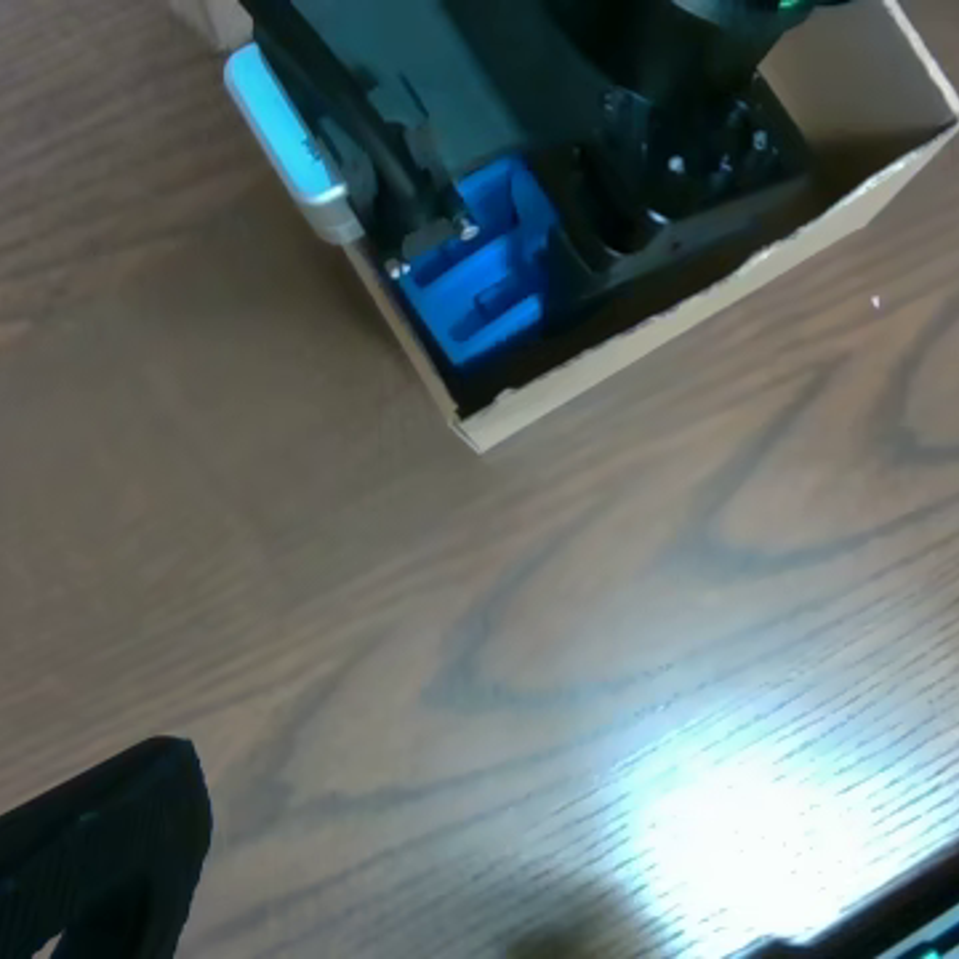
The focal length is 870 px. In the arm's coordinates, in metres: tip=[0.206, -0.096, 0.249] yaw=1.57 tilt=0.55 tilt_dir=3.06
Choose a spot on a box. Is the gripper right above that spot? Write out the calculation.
Box: at (861, 83)
Going straight down, the gripper lands at: (561, 623)
Offset right in the image ≈ 0.104 m
Offset up in the image ≈ 0.196 m
Image right, in the arm's axes = (cos(yaw), sin(yaw)) = (cos(1.57), sin(1.57)) = (0.001, 1.000)
Image up, in the arm's axes = (-sin(yaw), cos(yaw)) = (-1.000, 0.001)
Move = offset right × image right + offset up × image up = 0.104 × (0.001, 1.000) + 0.196 × (-1.000, 0.001) = (-0.196, 0.104) m
New position = tip + move = (0.206, -0.096) + (-0.196, 0.104) = (0.010, 0.008) m
Length of the move = √((-0.196)² + 0.104²) = 0.222 m
Lined up (within 0.02 m)? 0.222 ≥ 0.02, so no
